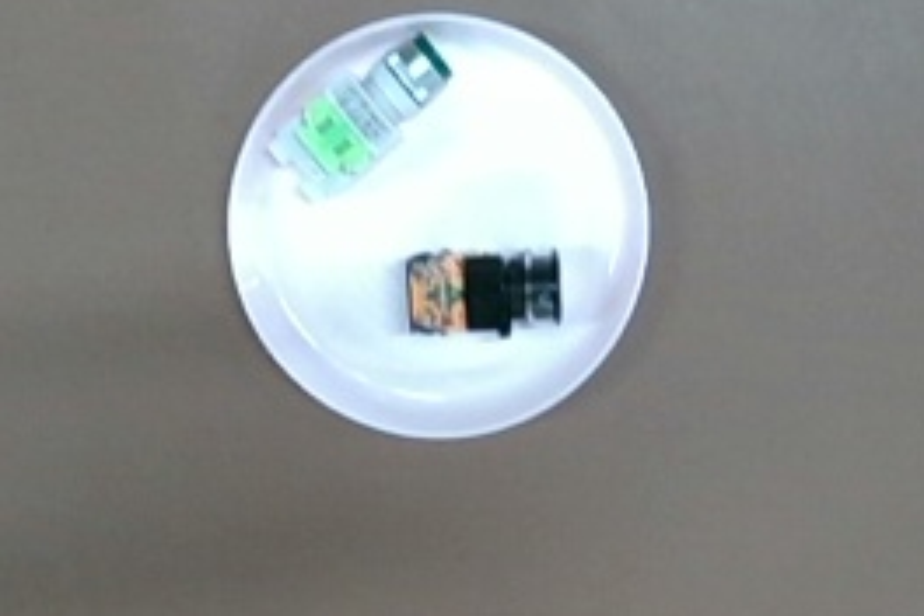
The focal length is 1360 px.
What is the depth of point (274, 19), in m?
0.594
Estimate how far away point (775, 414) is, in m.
0.619
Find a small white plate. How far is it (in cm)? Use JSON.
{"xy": [516, 162], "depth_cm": 59.9}
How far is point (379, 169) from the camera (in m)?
0.603
